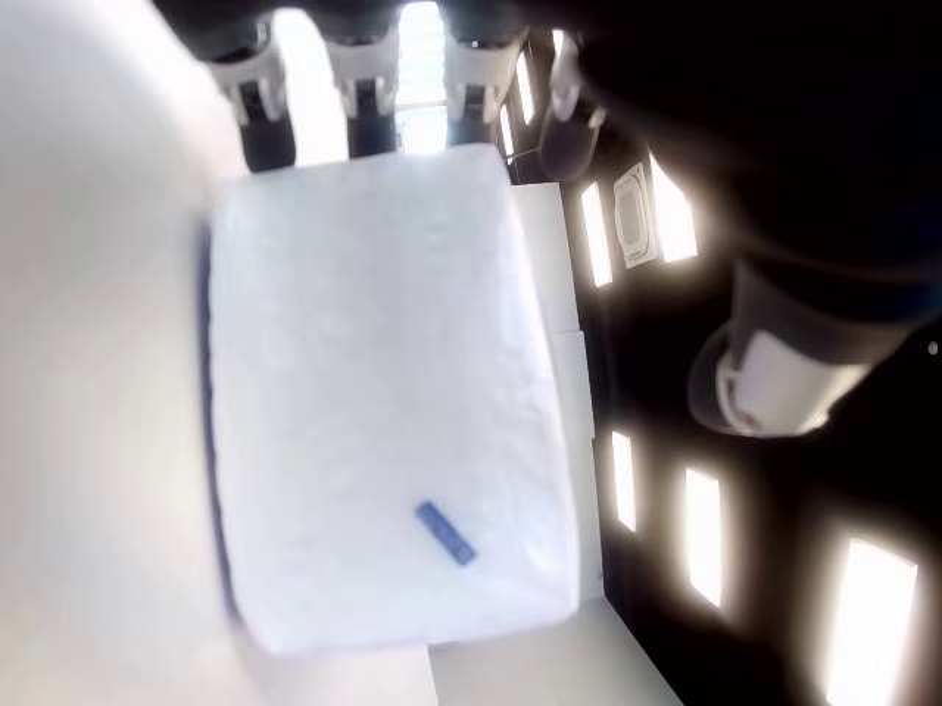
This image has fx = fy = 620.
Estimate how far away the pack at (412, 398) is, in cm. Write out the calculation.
Actual size ≈ 6.5 cm
Edge pixels: (213, 423), (555, 381)
Size in the image = √((555 − 213)² + (423 − 381)²) = 345 px
Depth = focal length × actual size ÷ size in the image = 620 × 6.5 ÷ 345 = 11.7 cm
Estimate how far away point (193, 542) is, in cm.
9.8
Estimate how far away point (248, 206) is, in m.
0.12
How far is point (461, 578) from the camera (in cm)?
10.6
